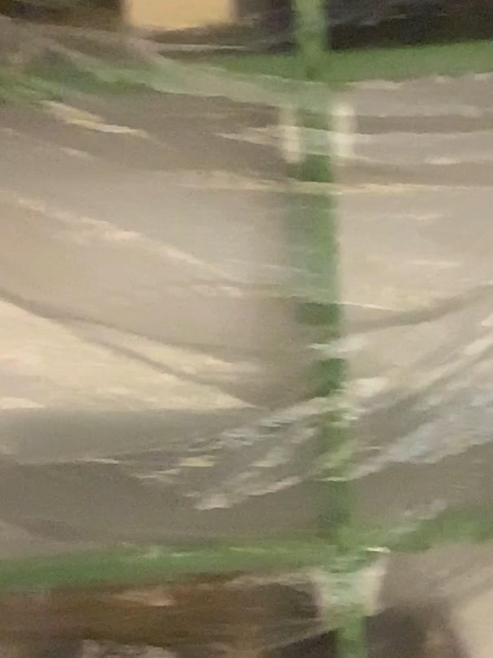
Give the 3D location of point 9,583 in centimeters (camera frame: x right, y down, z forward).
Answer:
(-33, 35, 179)

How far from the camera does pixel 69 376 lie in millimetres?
1707

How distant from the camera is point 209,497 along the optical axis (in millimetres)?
1716

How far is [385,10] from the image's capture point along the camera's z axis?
5.54ft

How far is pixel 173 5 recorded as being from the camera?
165cm

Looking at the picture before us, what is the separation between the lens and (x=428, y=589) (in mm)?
1786

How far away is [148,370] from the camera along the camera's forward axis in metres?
1.71

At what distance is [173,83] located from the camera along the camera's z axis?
1.63 m

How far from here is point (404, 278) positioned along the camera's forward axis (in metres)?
1.61

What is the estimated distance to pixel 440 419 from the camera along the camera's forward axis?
1758 mm
